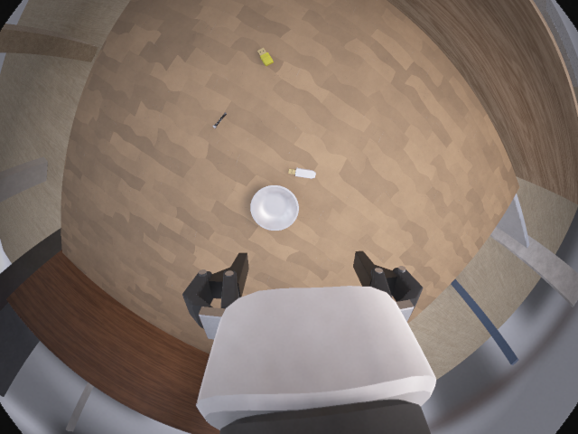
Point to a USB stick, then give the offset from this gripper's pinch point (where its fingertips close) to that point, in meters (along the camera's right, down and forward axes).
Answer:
(265,57), offset (-0.047, -0.288, 0.147)

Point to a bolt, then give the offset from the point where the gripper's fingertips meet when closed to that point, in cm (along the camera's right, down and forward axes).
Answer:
[219,120], offset (-12.5, -19.0, 18.9)

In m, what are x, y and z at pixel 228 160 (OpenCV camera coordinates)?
(-0.107, -0.099, 0.356)

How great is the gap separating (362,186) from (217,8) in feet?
1.439

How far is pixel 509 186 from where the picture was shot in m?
0.369

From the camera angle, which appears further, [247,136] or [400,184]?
[400,184]

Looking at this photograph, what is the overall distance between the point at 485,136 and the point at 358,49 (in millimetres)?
357

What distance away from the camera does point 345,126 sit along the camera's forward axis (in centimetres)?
33.4

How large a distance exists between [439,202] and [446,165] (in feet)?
0.274

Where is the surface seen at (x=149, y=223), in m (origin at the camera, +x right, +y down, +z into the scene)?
(-0.307, 0.015, 0.401)

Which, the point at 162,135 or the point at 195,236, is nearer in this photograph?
the point at 162,135

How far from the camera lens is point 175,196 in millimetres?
379

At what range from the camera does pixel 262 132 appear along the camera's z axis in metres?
0.338

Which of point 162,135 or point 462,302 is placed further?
point 462,302

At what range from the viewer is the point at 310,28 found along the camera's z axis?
264 millimetres

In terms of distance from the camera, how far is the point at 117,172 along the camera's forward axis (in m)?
0.354

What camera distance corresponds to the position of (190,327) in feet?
1.755

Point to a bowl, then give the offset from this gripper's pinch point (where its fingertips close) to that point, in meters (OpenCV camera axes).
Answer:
(275, 208), offset (-0.034, -0.044, 0.254)

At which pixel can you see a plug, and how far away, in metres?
(302, 173), 0.356 metres

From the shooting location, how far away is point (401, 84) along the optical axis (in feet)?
0.982

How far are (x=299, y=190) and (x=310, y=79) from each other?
19.7 cm
